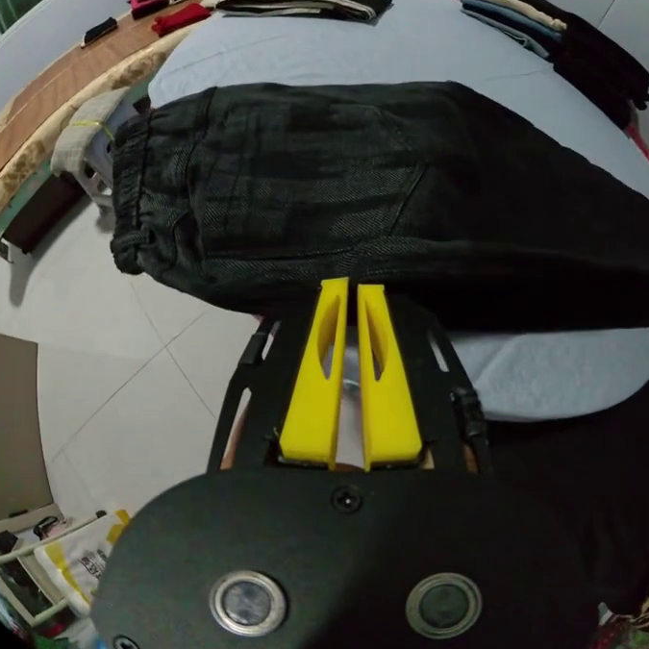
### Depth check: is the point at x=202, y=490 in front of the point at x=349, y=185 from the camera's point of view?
Yes

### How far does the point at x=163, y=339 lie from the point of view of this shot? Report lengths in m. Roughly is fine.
1.10

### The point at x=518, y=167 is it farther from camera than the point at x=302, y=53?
No

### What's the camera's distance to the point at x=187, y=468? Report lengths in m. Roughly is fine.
1.05

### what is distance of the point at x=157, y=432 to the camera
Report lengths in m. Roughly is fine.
1.07

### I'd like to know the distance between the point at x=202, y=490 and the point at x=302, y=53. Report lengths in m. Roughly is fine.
0.60

